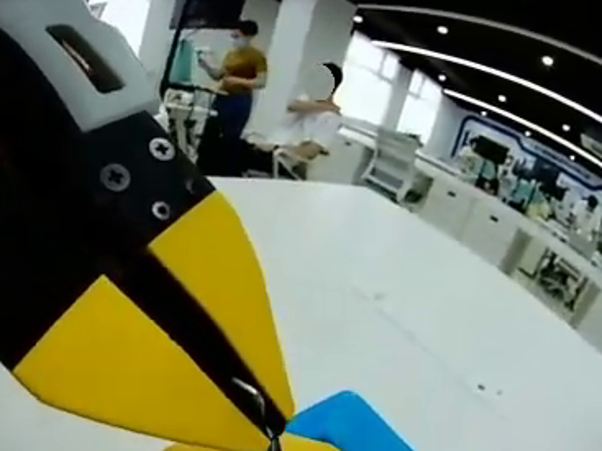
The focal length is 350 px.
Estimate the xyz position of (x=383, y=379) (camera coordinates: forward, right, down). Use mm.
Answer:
(338, 92, 161)

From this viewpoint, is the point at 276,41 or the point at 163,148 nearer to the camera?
the point at 163,148

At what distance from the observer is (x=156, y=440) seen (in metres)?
0.197

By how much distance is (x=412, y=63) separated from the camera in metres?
5.447

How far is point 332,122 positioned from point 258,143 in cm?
49.7

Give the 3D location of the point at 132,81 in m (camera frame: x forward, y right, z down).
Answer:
(0.062, -0.034, -0.031)

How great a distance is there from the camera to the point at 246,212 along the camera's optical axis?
2.112 feet

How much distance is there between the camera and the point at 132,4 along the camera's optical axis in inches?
128.79

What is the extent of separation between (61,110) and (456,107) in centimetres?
685.5

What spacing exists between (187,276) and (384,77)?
229.87 inches

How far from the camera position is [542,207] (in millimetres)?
4079

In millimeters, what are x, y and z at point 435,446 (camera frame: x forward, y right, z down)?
(266, 138, 204)

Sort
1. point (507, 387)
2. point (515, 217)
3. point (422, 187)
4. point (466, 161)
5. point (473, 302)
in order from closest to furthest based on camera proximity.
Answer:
point (507, 387)
point (473, 302)
point (515, 217)
point (422, 187)
point (466, 161)

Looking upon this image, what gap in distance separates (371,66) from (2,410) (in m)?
5.773

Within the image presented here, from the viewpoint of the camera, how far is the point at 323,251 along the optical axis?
585mm

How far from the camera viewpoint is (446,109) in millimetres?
5813

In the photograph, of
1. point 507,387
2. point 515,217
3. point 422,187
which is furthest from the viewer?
point 422,187

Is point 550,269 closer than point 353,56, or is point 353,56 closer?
point 550,269

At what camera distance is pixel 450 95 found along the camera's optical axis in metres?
5.745

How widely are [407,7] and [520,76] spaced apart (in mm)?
1768

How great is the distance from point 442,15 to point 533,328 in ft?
12.980

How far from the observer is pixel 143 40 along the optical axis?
3.569 m

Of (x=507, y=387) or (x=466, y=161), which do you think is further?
(x=466, y=161)
